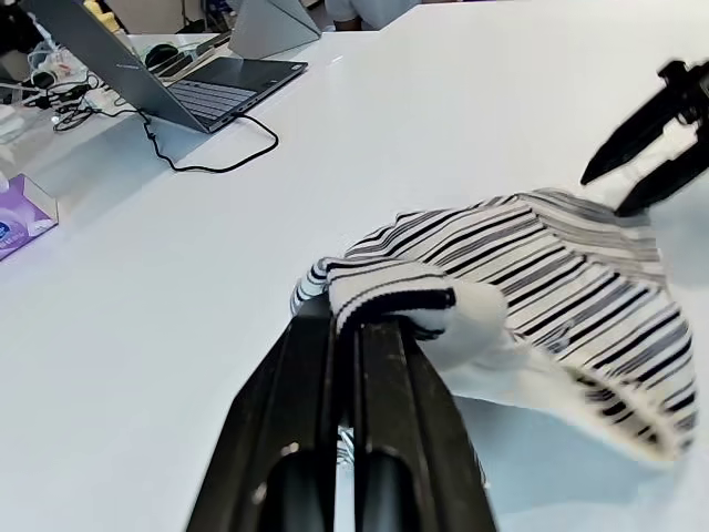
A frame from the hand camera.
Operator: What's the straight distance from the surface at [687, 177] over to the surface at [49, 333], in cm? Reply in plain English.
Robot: From the surface at [687, 177] to the surface at [49, 333] it is 59.1 centimetres.
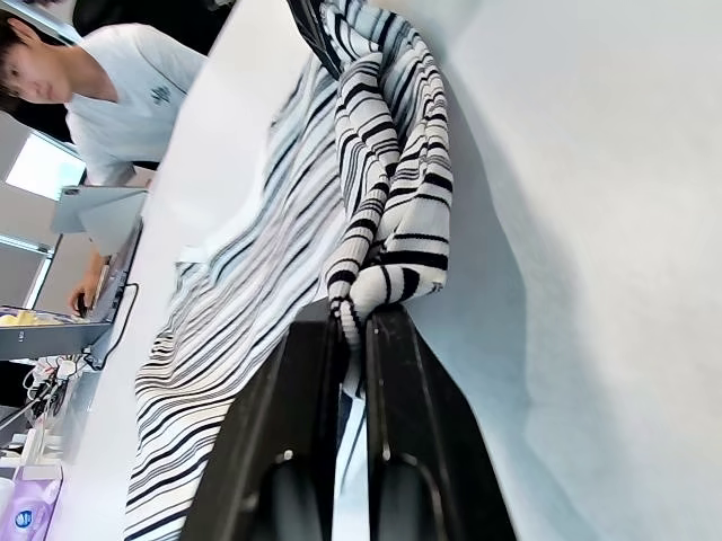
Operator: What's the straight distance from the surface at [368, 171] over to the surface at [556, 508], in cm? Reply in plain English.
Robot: From the surface at [368, 171] to the surface at [556, 508] it is 13.1 centimetres.
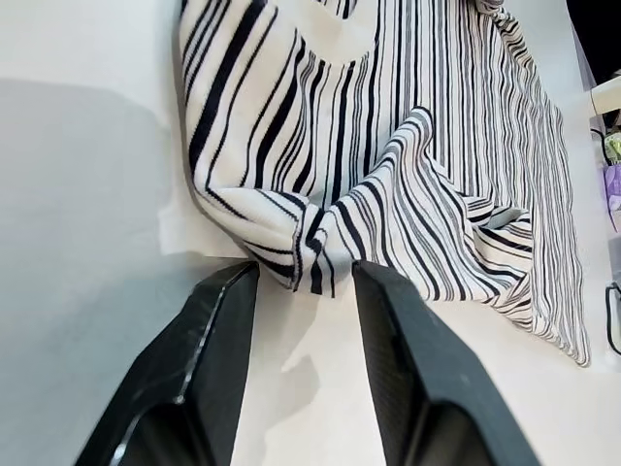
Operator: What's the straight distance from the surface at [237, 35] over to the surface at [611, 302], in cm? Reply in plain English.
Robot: From the surface at [237, 35] to the surface at [611, 302] it is 62.6 centimetres.
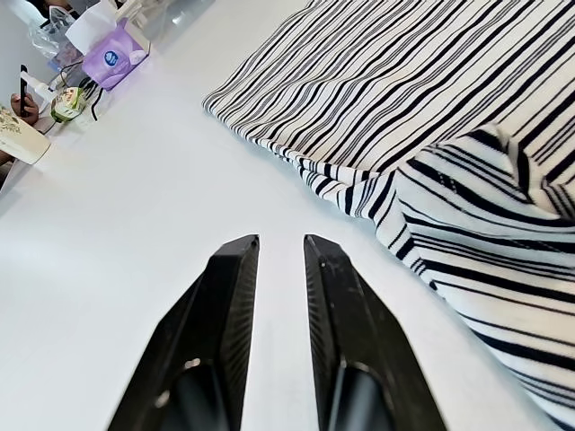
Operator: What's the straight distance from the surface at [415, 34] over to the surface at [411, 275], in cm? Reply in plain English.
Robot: From the surface at [415, 34] to the surface at [411, 275] it is 18.4 centimetres.
